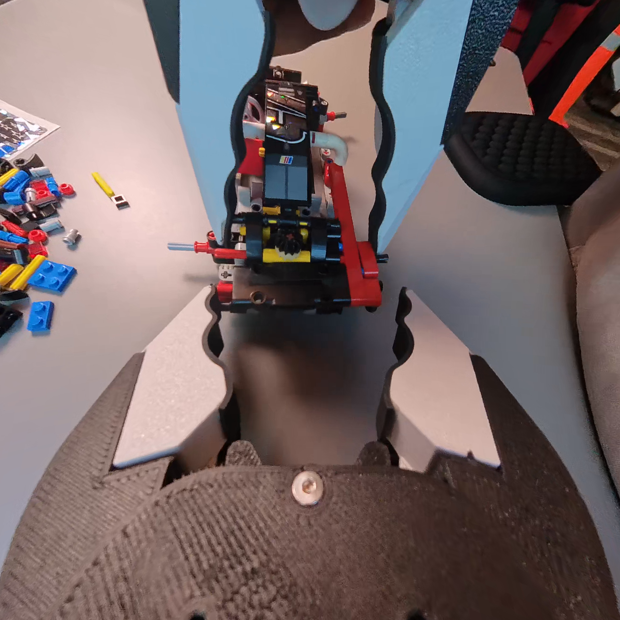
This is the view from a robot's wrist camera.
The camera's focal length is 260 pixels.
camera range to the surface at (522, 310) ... 20.8 cm.
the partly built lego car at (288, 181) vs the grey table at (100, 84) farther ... The grey table.
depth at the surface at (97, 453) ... 5.9 cm.
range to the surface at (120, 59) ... 24.4 cm.
